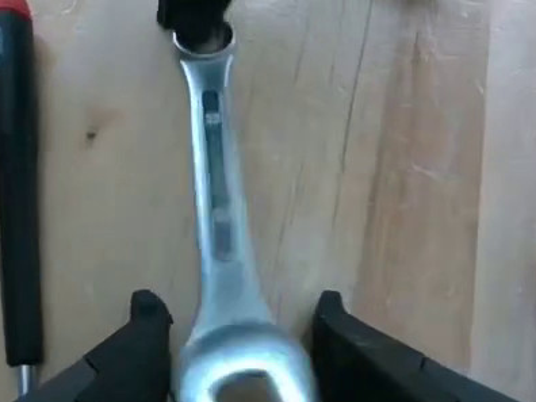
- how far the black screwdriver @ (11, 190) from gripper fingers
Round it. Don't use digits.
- Three inches
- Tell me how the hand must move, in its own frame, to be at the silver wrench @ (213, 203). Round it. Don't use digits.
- Left by zero inches, up by one inch, forward by zero inches
